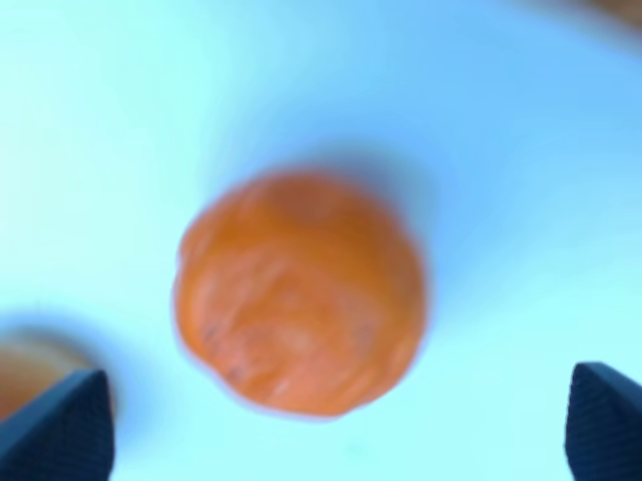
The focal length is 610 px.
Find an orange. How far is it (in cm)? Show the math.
Position in the image: (301, 316)
Edges: (285, 411), (318, 172)
Size in the image = √((318 - 285)² + (411 - 172)²) = 241 px
Actual size ≈ 7.6 cm
Depth = focal length × actual size / size in the image = 610 × 7.6 / 241 = 19.2 cm
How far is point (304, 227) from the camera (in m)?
0.182
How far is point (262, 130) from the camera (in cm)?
20.0
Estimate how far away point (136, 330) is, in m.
0.233
